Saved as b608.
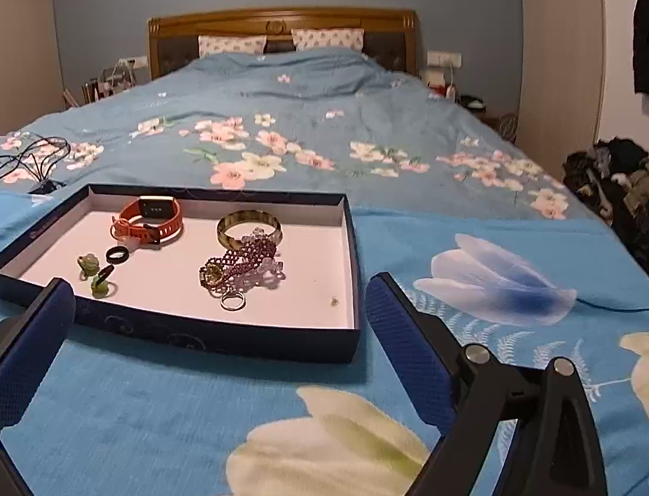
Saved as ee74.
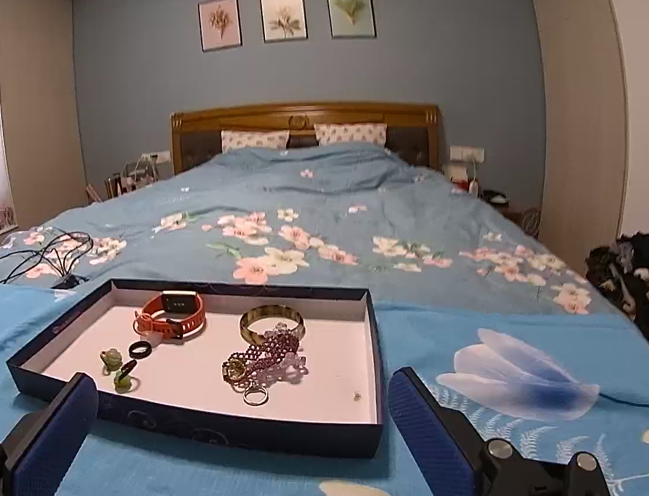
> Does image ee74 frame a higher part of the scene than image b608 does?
yes
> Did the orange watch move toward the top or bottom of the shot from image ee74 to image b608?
top
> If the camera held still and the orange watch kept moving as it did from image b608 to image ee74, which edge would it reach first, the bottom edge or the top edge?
the bottom edge
